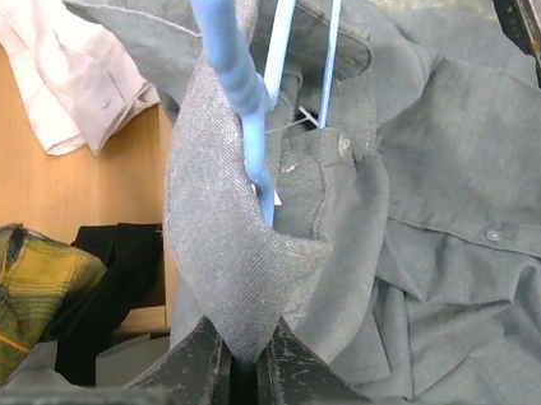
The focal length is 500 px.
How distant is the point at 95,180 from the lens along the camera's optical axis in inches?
18.82

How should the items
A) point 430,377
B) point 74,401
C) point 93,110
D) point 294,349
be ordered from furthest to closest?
point 93,110, point 430,377, point 294,349, point 74,401

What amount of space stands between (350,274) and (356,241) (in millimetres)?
18

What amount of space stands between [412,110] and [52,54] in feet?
1.129

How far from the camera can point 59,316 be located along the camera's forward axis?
0.296 m

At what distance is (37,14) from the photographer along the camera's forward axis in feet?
1.650

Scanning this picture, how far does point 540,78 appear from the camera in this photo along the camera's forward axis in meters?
0.454

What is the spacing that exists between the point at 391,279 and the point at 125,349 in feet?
0.694

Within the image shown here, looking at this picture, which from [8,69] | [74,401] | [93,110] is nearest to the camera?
[74,401]

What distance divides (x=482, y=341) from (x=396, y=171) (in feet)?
0.502

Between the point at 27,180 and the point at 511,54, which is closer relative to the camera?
the point at 511,54

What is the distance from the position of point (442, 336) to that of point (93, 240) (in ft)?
0.974

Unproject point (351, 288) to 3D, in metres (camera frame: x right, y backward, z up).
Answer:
(0.040, -0.245, -0.043)

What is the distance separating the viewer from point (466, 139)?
0.401 metres

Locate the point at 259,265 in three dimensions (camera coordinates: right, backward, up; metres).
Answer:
(-0.002, -0.100, -0.013)

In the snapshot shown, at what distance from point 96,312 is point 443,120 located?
11.89 inches

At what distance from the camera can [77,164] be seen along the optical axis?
48.6 cm

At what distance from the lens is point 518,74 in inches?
15.53

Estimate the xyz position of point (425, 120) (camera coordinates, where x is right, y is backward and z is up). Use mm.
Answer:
(126, -418, 66)

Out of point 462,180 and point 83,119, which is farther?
point 83,119

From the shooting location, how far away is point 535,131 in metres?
0.389

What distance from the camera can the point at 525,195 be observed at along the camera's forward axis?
39.3cm

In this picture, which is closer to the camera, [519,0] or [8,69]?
[519,0]
